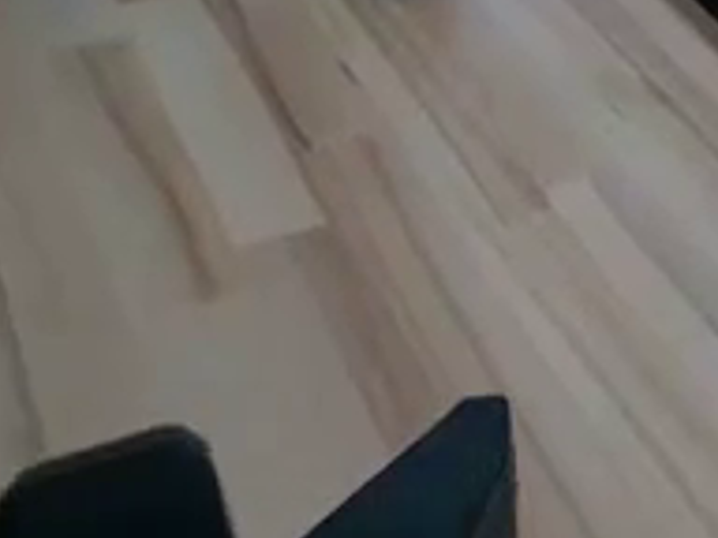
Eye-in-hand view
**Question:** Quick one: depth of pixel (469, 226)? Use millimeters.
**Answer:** I'd estimate 539 mm.

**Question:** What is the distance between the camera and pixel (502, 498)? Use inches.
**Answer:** Approximately 3.5 in.

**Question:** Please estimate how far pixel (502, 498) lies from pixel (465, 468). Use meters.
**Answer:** My estimate is 0.005 m.

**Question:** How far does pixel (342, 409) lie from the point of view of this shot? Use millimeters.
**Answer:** I'd estimate 467 mm.

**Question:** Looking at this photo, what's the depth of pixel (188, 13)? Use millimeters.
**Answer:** Depth: 670 mm.

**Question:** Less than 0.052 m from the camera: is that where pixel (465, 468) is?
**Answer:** No

